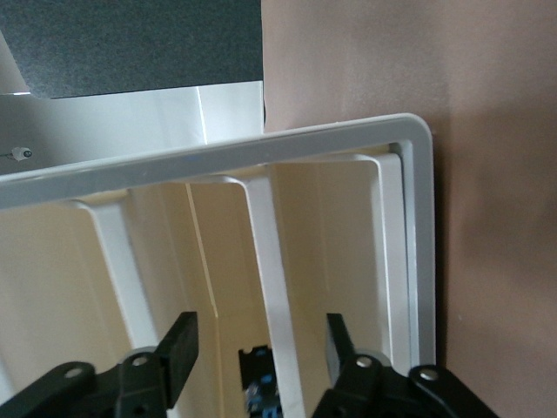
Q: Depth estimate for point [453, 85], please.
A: 15.7 centimeters
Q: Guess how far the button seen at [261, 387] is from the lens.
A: 19.9 centimeters
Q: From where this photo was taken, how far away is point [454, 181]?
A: 16.6 centimeters
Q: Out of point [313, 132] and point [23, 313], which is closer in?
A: point [313, 132]
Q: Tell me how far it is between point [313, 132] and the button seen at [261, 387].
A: 15.0 centimeters
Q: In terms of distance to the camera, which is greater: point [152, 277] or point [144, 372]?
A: point [152, 277]
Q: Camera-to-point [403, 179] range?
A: 17.4 centimeters
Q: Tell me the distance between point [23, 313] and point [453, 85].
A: 24.5 centimeters
